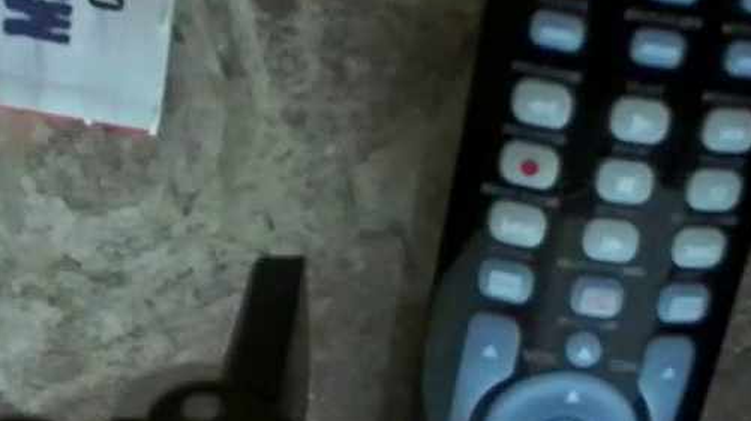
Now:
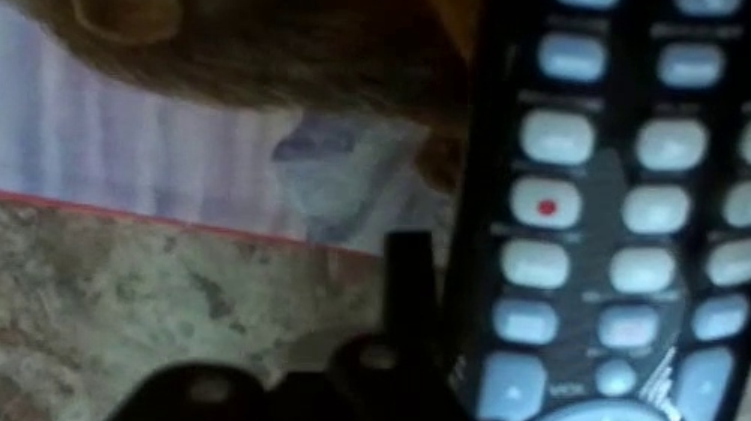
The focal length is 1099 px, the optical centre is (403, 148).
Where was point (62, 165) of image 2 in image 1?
out of view
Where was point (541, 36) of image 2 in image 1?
moved
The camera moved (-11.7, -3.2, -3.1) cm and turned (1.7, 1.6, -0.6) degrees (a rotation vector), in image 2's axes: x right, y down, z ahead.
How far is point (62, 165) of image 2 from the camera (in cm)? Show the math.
Match in image 1: out of view, so can't triangulate
Estimated depth ≈ 19.3 cm
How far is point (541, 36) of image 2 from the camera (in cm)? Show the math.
Match in image 1: it moved, so can't triangulate
Estimated depth ≈ 13.3 cm
